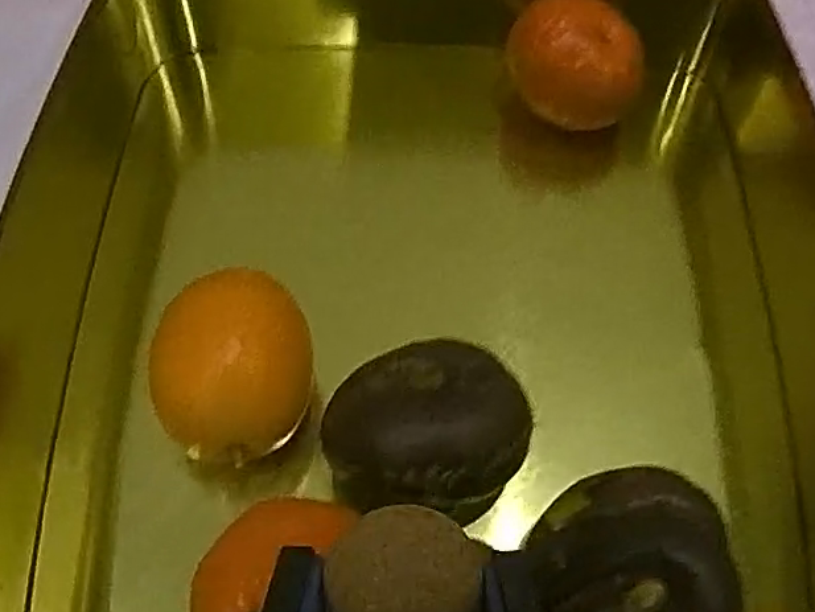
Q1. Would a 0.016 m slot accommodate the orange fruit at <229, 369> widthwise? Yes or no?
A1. No.

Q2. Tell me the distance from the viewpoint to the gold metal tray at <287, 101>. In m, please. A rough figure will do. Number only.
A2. 0.22

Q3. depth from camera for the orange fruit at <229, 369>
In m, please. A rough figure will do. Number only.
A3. 0.16

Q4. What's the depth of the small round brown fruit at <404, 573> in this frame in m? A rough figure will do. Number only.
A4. 0.11

